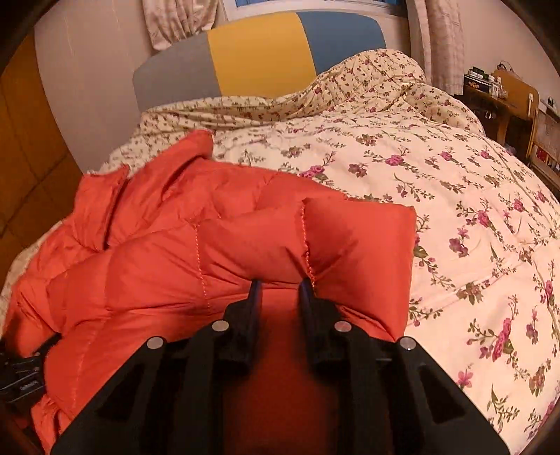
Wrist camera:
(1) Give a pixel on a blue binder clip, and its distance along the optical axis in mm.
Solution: The camera can't see the blue binder clip from here.
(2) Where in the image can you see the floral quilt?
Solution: (438,210)
